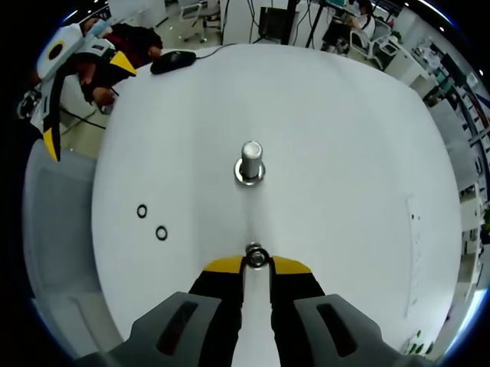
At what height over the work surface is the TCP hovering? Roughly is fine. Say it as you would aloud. fifty-two millimetres
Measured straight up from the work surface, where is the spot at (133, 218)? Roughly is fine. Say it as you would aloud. zero millimetres
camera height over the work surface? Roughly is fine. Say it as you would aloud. one hundred eighty-nine millimetres
